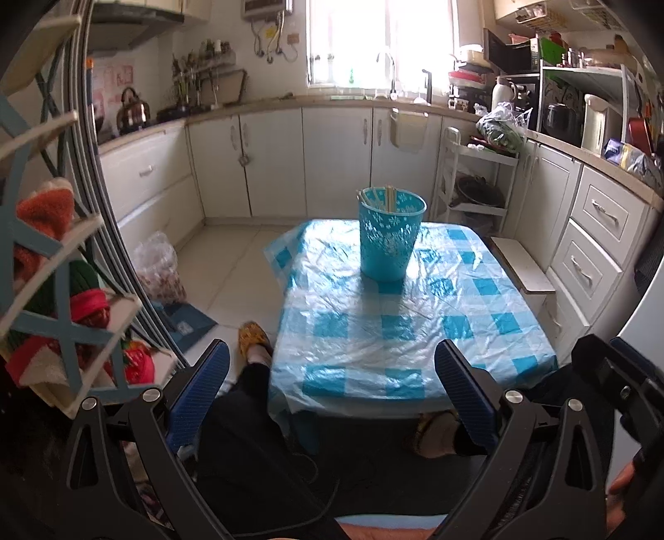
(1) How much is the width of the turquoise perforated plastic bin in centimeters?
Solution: 11.0 centimeters
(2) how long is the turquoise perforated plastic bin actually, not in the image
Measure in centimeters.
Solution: 20.1 centimeters
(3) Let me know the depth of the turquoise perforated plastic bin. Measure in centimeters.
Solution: 44.3 centimeters
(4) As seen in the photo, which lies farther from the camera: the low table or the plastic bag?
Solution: The plastic bag
